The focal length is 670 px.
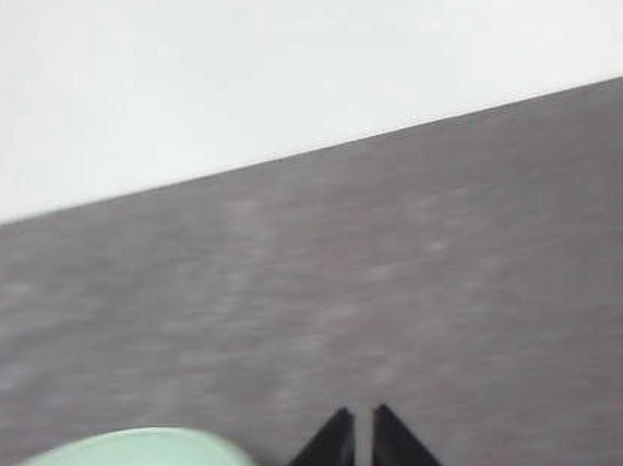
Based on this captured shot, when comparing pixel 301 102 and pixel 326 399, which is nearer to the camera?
pixel 326 399

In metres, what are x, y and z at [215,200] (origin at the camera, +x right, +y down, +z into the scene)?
(-0.097, -0.033, 0.701)

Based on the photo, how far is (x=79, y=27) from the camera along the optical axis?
2.394 feet

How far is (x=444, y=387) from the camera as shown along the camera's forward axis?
1.095 ft

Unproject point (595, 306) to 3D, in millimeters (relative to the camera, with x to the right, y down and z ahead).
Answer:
(152, 39, 350)

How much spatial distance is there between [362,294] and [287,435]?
12.5 centimetres

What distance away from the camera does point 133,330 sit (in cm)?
50.0

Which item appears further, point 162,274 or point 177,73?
point 177,73

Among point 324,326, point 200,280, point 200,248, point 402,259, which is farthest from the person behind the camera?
point 200,248

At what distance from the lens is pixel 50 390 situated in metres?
0.46

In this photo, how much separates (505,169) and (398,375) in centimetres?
25.6

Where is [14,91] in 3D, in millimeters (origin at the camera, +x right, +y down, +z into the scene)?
(-326, -155, 781)

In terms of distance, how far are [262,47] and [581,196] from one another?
0.38m

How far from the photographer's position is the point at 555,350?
1.083 ft

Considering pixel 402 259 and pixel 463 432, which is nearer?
pixel 463 432

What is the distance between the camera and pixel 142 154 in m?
0.79

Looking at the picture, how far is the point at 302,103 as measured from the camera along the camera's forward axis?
728mm

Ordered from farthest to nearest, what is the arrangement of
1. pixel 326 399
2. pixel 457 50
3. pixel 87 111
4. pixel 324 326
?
pixel 87 111 → pixel 457 50 → pixel 324 326 → pixel 326 399

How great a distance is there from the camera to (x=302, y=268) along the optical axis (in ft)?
1.66

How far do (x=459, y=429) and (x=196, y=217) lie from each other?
1.400 feet

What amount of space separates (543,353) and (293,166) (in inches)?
17.14

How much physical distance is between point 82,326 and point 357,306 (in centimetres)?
23.2

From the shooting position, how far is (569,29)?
638 millimetres
